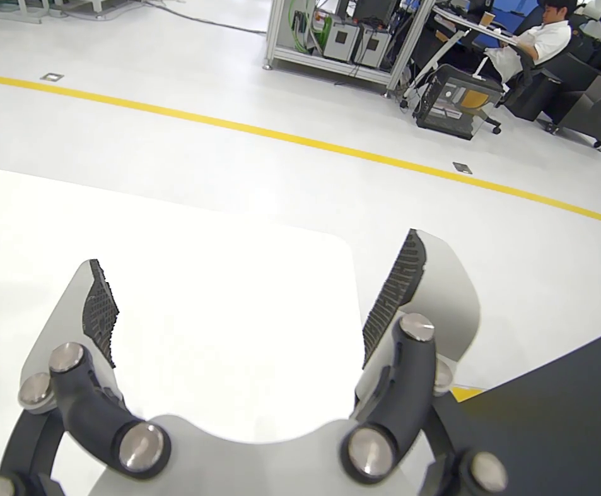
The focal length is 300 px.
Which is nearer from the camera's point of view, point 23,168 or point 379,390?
point 379,390

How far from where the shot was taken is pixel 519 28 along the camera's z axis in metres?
3.077

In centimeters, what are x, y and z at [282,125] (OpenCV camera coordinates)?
(-14.0, -81.2, 199.8)

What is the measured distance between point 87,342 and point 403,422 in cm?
8.5

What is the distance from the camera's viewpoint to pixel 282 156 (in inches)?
68.89

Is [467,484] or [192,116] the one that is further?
[192,116]

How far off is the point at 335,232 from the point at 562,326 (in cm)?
112.0

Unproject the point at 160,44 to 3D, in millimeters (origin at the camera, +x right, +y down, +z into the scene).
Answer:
(-1257, -1819, 2487)

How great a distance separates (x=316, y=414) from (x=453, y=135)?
109.86 inches

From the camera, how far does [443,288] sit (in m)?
0.096

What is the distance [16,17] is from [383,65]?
3.397 meters

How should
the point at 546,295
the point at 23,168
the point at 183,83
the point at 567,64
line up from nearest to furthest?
the point at 23,168
the point at 546,295
the point at 183,83
the point at 567,64

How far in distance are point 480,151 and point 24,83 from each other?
10.847ft

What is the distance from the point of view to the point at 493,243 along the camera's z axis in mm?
1715

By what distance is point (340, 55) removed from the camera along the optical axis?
2518 mm

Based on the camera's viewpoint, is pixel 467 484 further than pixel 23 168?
No

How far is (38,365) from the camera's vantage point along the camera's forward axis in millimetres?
72

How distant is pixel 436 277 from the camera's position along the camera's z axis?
0.318ft

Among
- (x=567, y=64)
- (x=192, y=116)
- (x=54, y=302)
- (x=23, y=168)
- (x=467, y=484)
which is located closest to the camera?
(x=467, y=484)

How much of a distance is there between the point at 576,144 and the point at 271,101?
3262 mm

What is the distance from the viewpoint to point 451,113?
2.497 metres

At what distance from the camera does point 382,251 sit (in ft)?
4.728

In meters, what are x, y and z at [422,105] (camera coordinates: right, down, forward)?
(0.959, -1.134, 2.498)
